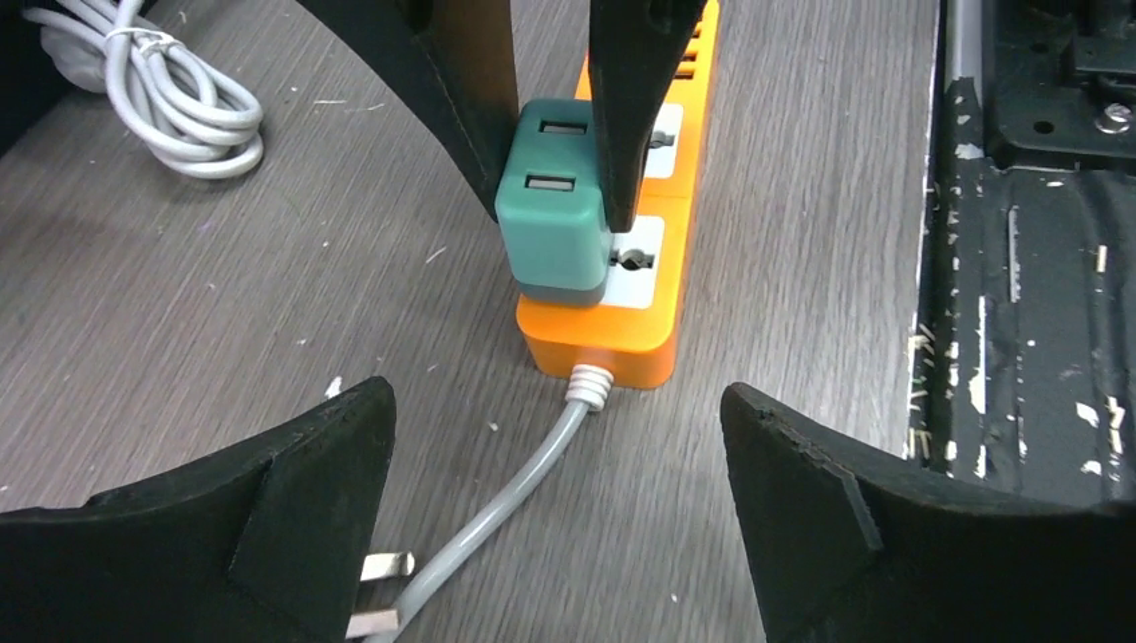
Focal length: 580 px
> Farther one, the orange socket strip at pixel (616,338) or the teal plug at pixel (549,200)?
the orange socket strip
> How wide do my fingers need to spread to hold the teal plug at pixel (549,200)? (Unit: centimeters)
about 2.5 centimeters
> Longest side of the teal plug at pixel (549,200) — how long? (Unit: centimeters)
about 5.6 centimeters
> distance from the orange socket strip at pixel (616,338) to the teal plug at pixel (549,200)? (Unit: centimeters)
about 4.9 centimeters
